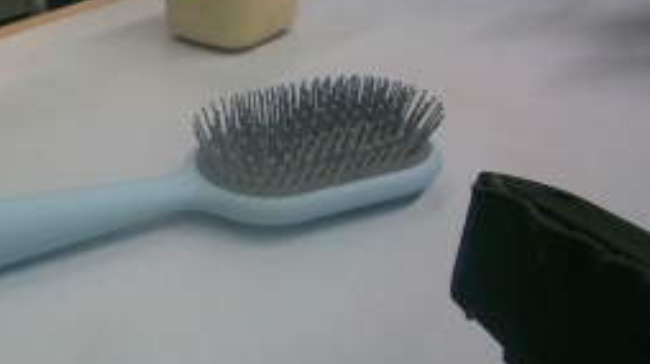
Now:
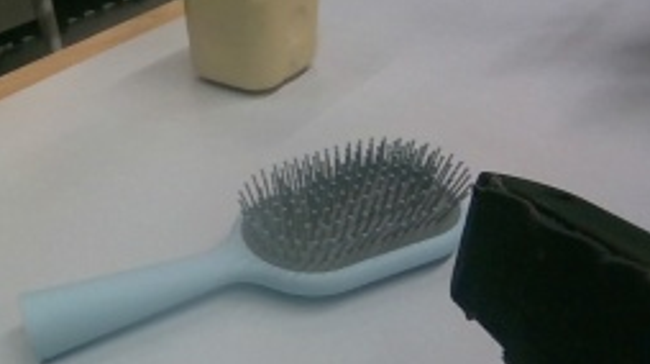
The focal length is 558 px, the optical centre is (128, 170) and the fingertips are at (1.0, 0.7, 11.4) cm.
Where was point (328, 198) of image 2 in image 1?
[290, 122]
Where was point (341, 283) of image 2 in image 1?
[299, 212]
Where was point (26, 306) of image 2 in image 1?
out of view
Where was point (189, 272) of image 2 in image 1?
[133, 193]
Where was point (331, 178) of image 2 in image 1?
[295, 103]
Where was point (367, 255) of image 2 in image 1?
[328, 183]
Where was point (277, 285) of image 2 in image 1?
[228, 213]
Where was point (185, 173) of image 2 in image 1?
[147, 116]
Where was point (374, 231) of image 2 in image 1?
[337, 158]
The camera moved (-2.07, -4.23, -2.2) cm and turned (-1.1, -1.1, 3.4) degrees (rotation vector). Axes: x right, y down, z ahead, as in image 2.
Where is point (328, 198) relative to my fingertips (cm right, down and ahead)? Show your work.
In image 1: (290, 122)
Lens distortion: small
With the camera's turn undone = (290, 122) rotated by (1.1, 1.1, -3.4) degrees = (299, 101)
Shift in y = 101 - 198 = -97 px
Pixels from centre = 101 - 170 = -69 px
Depth = (focal length * move down - pixels from centre * move ahead) / shift = (558 * (-4.23) - (-69) * (-2.2)) / (-97) = (-2360.34 - 151.8) / (-97) = -2512.14 / (-97) = 25.9 cm
Right of the camera = (x - centre x) * depth / focal length = (328 - 128) * 25.9 / 558 = 9.3 cm
Down from the camera = (y - centre y) * depth / focal length = (198 - 170) * 25.9 / 558 = 1.3 cm
Offset = (right, down, depth) - fingertips = (9.3, 1.3, 25.9) - (1.0, 0.7, 11.4) = (8.3, 0.6, 14.5) cm
Between the fingers? no
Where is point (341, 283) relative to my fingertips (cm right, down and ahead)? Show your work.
In image 1: (299, 212)
Lens distortion: small
With the camera's turn undone = (299, 212) rotated by (1.1, 1.1, -3.4) degrees = (312, 191)
Shift in y = 191 - 283 = -92 px
Pixels from centre = 191 - 170 = 21 px
Depth = (focal length * move down - pixels from centre * move ahead) / shift = (558 * (-4.23) - 21 * (-2.2)) / (-92) = (-2360.34 - (-46.2)) / (-92) = -2314.14 / (-92) = 25.2 cm
Right of the camera = (x - centre x) * depth / focal length = (341 - 128) * 25.2 / 558 = 9.6 cm
Down from the camera = (y - centre y) * depth / focal length = (283 - 170) * 25.2 / 558 = 5.1 cm
Offset = (right, down, depth) - fingertips = (9.6, 5.1, 25.2) - (1.0, 0.7, 11.4) = (8.6, 4.4, 13.8) cm
Between the fingers? no
